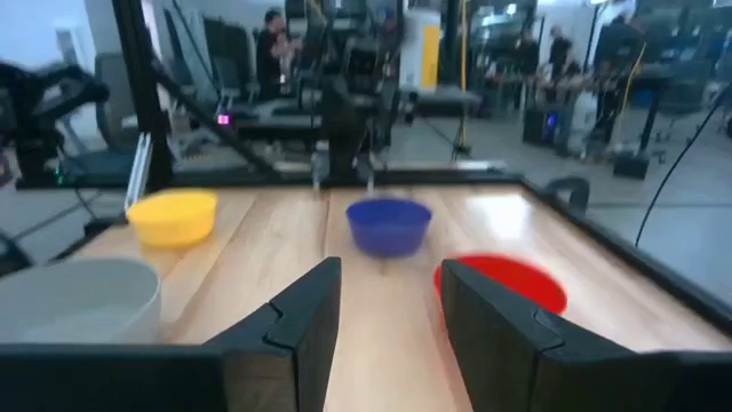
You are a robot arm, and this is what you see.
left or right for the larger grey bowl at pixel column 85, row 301 That's left.
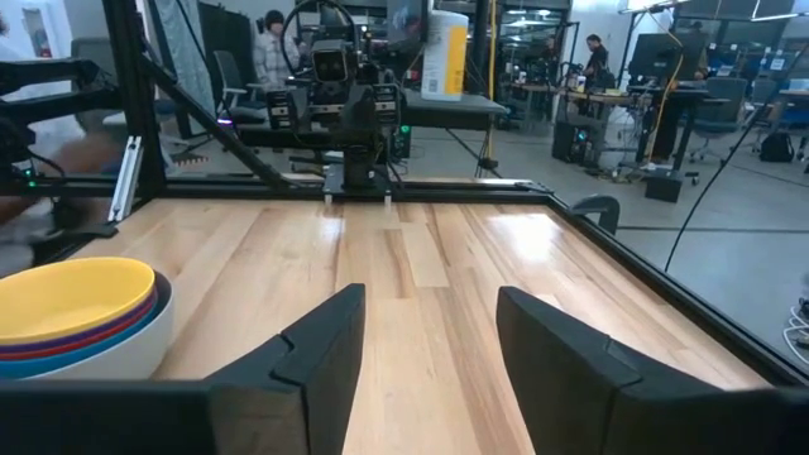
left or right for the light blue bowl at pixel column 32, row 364 That's left.
